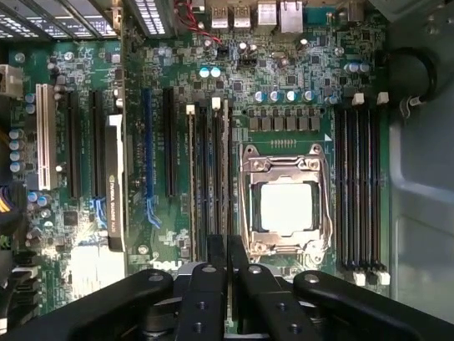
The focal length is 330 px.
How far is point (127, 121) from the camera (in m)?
0.21
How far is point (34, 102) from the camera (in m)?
0.27
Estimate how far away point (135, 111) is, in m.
0.23
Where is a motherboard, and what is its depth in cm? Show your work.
Pixel: (153, 146)
Edge pixels: (11, 170), (387, 148)
Size in the image = √((387 - 11)² + (170 - 148)²) = 377 px
Physical size ≈ 31.5 cm
Depth = focal length · physical size / size in the image = 330 · 31.5 / 377 = 27.6 cm
